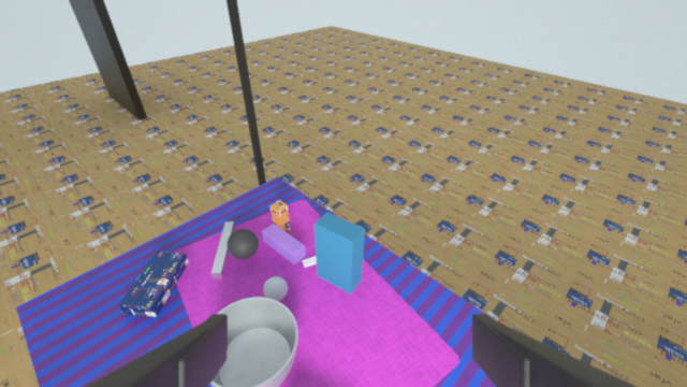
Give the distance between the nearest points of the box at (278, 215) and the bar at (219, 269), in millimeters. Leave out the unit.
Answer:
83
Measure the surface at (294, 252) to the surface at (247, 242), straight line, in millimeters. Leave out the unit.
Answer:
86
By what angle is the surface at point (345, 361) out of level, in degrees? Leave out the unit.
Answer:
0
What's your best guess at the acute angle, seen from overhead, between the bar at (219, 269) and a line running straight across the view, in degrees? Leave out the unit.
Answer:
85
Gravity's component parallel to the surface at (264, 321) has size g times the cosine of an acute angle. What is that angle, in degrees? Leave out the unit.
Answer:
19
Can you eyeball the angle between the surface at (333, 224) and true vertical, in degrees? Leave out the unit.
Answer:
90
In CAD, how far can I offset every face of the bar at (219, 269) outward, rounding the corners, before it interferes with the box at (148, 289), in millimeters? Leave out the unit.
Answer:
52
